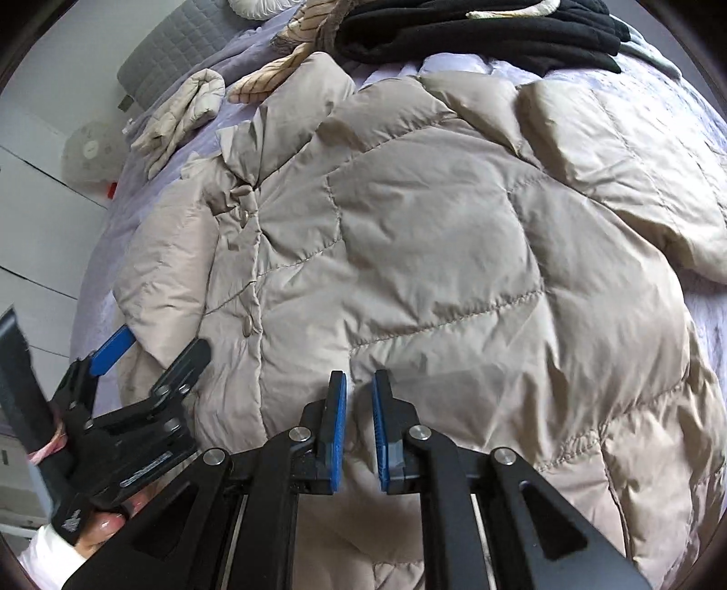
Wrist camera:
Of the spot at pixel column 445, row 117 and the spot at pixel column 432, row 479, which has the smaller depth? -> spot at pixel column 432, row 479
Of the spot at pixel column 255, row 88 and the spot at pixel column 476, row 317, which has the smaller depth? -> spot at pixel column 476, row 317
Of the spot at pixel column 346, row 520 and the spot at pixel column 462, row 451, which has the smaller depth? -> spot at pixel column 462, row 451
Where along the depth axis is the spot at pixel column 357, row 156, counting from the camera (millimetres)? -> 168
